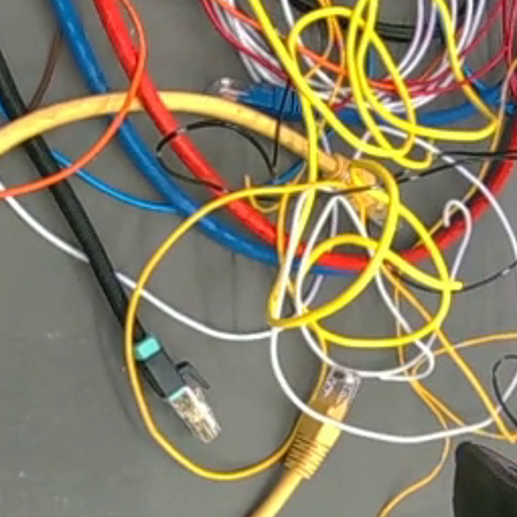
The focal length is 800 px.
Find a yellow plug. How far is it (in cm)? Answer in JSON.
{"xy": [315, 434], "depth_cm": 29.4}
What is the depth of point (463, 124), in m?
0.351
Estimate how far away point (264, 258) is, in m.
0.286
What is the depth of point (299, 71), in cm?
29.1
